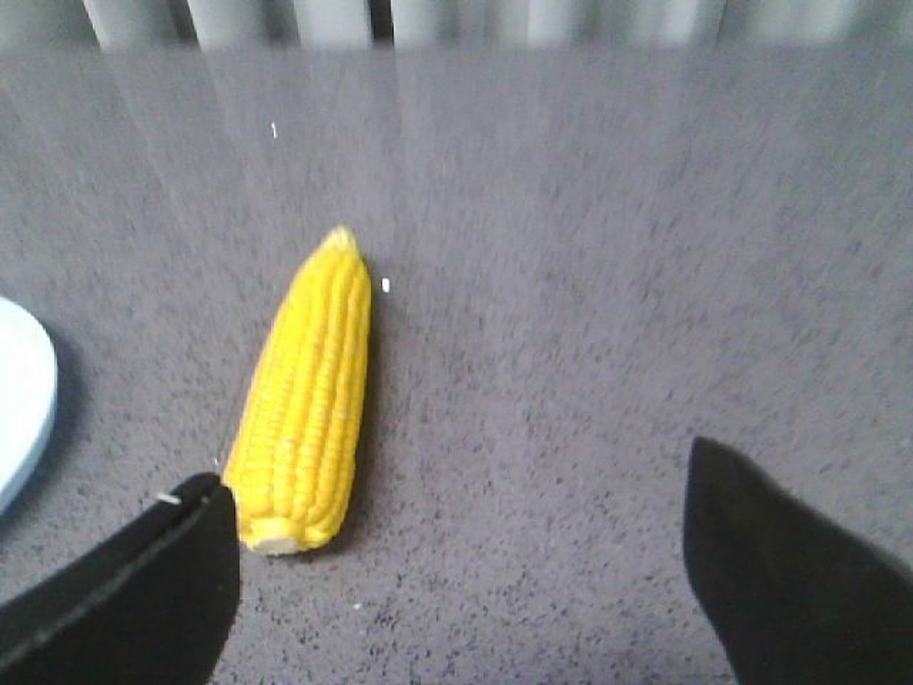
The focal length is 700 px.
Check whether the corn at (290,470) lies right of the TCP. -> no
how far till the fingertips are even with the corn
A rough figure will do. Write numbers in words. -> thirteen centimetres
